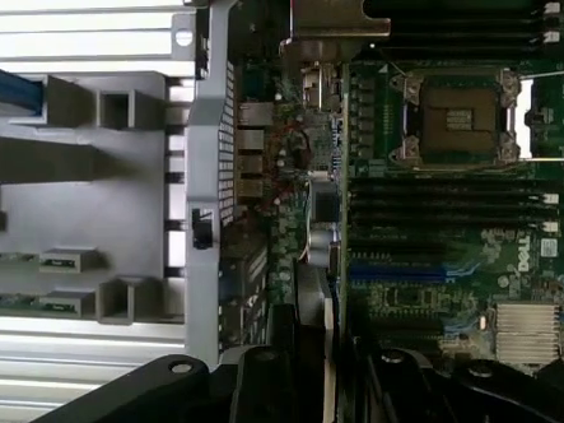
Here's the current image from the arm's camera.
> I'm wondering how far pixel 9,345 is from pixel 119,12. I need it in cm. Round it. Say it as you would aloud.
thirty centimetres
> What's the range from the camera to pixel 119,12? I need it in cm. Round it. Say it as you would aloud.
forty-one centimetres
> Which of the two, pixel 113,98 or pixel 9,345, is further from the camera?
pixel 9,345
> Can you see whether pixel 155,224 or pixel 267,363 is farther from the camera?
pixel 155,224
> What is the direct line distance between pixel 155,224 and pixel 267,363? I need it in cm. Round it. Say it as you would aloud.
thirty-two centimetres
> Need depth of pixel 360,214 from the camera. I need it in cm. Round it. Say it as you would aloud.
thirty-eight centimetres
